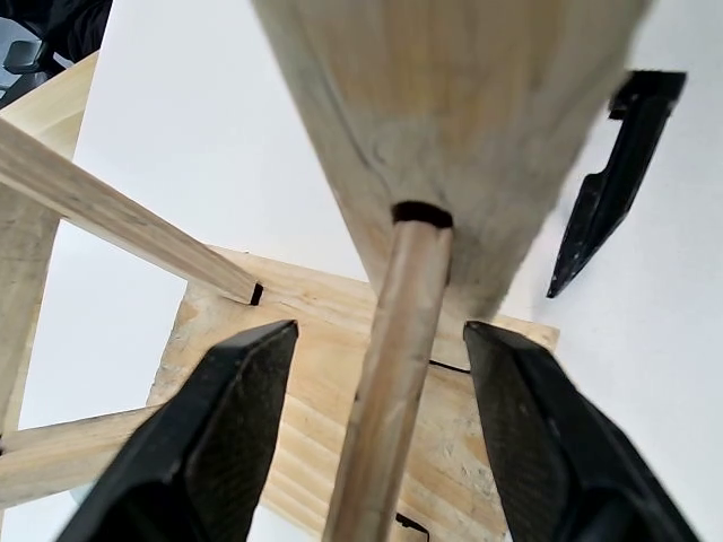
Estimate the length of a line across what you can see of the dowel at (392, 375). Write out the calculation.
Actual span ≈ 1.2 cm
Edge pixels: (362, 369), (424, 382)
Span in pixels = √((424 - 362)² + (382 - 369)²) = 63 px
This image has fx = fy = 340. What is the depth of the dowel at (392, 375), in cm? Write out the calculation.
Distance = focal length · actual span / span in pixels = 340 · 1.2 / 63 = 6.5 cm
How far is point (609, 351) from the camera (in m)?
0.166
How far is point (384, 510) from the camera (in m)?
0.064
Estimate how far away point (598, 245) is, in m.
0.153
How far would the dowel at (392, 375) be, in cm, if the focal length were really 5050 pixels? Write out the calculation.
Distance = focal length · actual span / span in pixels = 5050 · 1.2 / 63 = 96.2 cm
